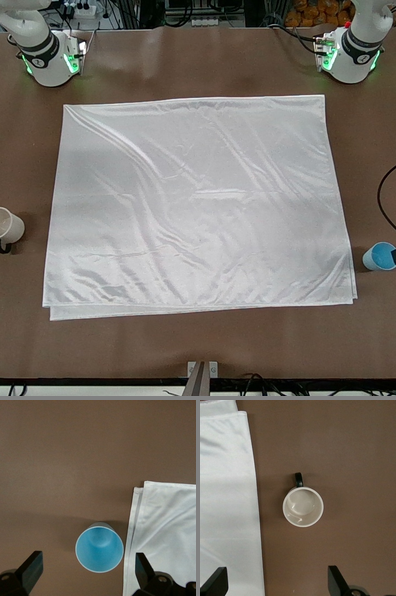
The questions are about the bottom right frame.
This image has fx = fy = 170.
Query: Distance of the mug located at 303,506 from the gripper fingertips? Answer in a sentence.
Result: The distance separating the mug located at 303,506 from the fingertips is 32.6 cm.
